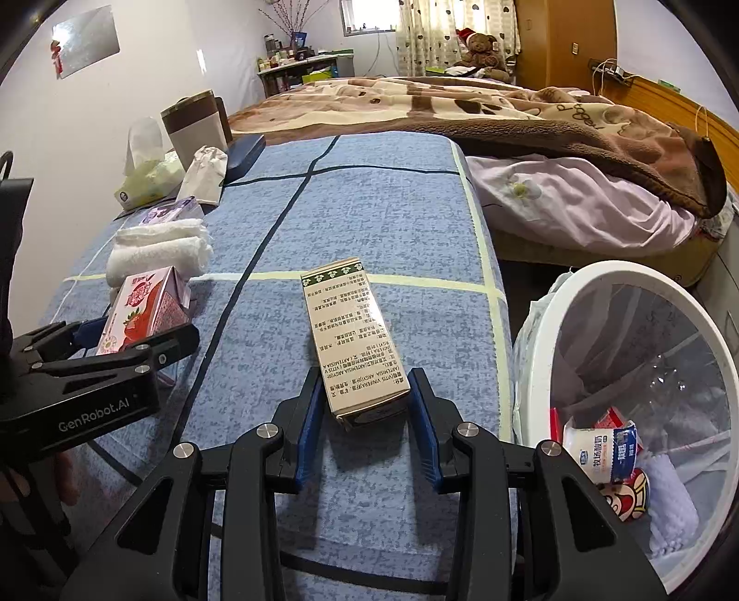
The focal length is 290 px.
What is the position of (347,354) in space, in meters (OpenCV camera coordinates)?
(-0.005, 0.018, 0.105)

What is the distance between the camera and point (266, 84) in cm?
176.3

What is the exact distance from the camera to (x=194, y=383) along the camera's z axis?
0.14m

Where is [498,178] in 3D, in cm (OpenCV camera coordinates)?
(22.2, -21.0, 39.4)

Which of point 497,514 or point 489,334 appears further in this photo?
point 489,334

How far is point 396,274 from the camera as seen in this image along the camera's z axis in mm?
167

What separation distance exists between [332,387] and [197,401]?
3.46 inches

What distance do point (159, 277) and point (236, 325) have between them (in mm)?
61

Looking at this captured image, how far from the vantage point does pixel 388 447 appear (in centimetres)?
10.8

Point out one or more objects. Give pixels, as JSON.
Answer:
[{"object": "yoghurt cup", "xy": [601, 449]}]

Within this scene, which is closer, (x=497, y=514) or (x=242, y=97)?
(x=497, y=514)

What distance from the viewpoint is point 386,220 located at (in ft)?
0.68

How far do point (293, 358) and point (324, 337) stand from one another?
3.9 cm

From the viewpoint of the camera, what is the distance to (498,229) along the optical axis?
0.44 metres

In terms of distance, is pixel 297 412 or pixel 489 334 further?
pixel 489 334

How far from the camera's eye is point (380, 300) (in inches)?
6.15

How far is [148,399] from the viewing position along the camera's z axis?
8.4 cm

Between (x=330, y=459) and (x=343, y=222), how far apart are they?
0.16 meters
